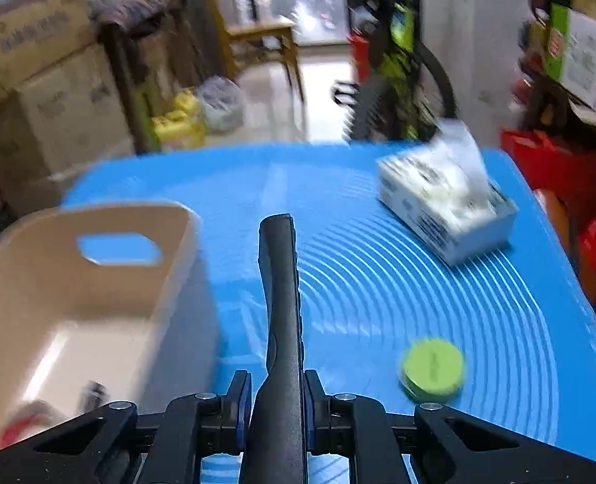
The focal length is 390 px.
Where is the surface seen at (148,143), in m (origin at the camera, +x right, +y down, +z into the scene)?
(-0.532, -0.369, 1.319)

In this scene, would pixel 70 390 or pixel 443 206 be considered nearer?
pixel 70 390

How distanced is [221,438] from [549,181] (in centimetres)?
102.1

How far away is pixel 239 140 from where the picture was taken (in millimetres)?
1702

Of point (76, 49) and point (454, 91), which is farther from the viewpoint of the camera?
point (454, 91)

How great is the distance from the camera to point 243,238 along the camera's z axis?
41.9cm

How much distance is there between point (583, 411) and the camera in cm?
22.6

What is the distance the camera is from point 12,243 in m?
0.280

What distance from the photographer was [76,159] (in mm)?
922

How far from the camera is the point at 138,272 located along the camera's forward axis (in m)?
0.315

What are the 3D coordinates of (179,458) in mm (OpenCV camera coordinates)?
(-22, 40, 63)

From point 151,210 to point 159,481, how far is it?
0.246m

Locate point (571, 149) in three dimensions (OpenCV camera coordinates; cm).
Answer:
(74.1, -27.5, 85.4)

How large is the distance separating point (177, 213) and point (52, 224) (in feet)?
0.428

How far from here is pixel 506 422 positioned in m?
0.233

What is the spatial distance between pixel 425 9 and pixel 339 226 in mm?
1573

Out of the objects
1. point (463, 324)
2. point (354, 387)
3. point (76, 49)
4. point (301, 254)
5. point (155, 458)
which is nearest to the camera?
point (155, 458)

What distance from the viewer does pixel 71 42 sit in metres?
0.842

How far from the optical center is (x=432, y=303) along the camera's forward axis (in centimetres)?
32.6

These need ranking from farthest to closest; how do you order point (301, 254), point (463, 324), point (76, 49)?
point (76, 49), point (301, 254), point (463, 324)

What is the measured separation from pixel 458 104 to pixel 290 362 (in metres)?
1.471

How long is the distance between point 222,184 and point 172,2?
1.437m

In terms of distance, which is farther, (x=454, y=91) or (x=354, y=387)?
(x=454, y=91)
